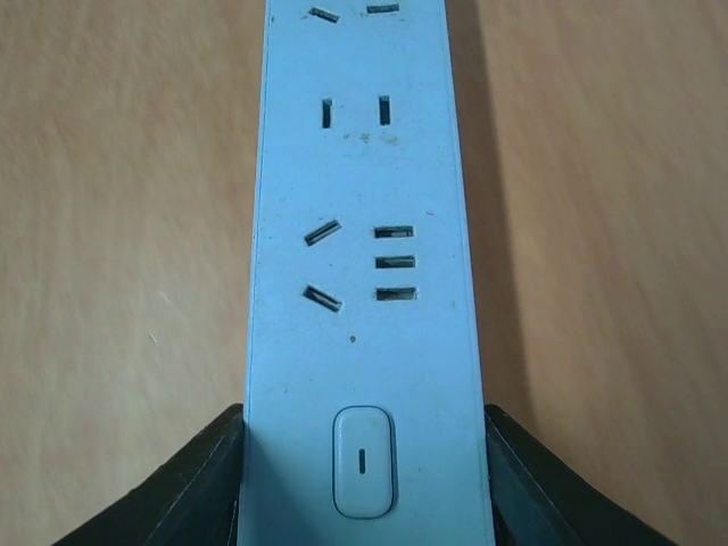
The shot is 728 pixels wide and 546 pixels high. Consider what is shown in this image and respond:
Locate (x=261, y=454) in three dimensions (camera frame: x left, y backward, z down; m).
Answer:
(0.015, -0.068, 0.028)

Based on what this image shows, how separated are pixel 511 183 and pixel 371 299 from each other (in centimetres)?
5.8

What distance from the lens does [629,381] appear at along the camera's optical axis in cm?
10.4

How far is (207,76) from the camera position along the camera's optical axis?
0.449ft

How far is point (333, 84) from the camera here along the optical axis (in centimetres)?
10.2

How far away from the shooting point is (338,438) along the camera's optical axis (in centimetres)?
8.0

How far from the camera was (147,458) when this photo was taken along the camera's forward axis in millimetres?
107

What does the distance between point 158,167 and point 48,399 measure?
6.8cm

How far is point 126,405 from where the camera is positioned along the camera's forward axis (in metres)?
0.111

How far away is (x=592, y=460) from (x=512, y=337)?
0.105 ft

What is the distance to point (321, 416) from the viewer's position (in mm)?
81

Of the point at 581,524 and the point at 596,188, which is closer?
the point at 581,524

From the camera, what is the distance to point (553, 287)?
111mm

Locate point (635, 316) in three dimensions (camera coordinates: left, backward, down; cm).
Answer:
(-6.7, -10.8, 1.1)

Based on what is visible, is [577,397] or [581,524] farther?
[577,397]

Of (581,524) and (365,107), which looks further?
(365,107)

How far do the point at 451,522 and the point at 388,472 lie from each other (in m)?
0.014

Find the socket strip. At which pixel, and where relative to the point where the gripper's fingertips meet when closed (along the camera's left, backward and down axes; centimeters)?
(364, 228), offset (0.0, 0.4, -4.2)
